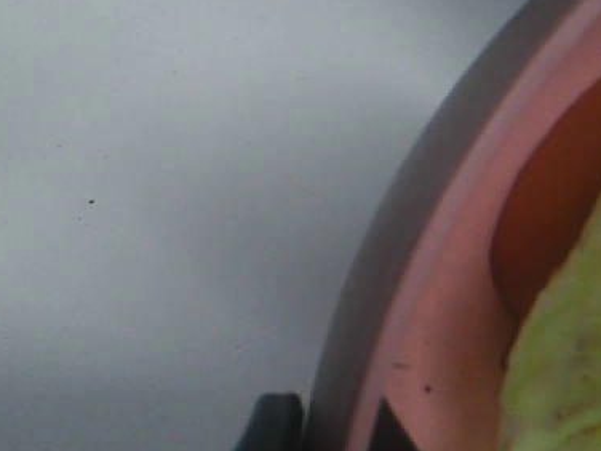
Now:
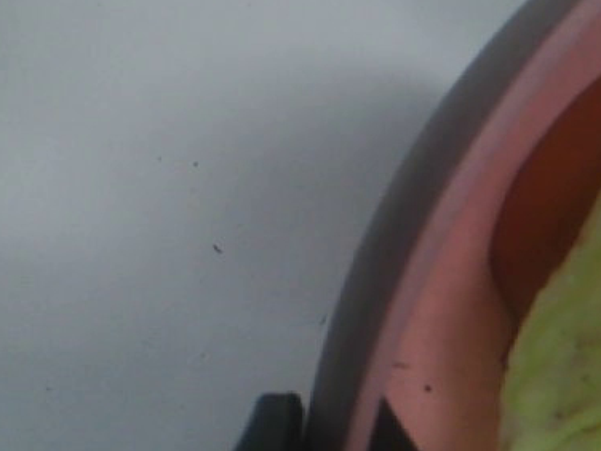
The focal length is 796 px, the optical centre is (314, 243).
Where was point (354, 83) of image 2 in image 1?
[90, 312]
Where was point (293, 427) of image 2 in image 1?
on the gripper
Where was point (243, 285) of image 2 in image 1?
out of view
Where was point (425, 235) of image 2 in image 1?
moved
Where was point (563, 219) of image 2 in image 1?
moved
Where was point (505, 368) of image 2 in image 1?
moved
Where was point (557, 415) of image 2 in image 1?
moved
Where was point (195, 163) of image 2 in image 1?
out of view
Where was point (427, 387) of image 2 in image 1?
moved
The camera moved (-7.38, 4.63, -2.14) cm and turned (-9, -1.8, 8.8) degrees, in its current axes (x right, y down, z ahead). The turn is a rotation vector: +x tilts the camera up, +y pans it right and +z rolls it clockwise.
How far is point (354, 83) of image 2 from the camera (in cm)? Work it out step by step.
Same point in image 1: (90, 312)
Lens distortion: small
Without the rotation = (90, 312) rotated by (9, 1.8, -8.8) degrees = (121, 218)
Shift in x = 121 - 354 = -233 px
Pixels from centre = 121 - 314 = -193 px
Depth = (focal length * move right - pixels from centre * move ahead) / shift = (796 * (-7.38) - (-193) * (-2.14)) / (-233) = (-5874.48 - 413.02) / (-233) = -6287.5 / (-233) = 27.0 cm
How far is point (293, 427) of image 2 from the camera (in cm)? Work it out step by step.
Same point in image 1: it moves with the camera, so can't triangulate
Depth by eye: about 10.3 cm
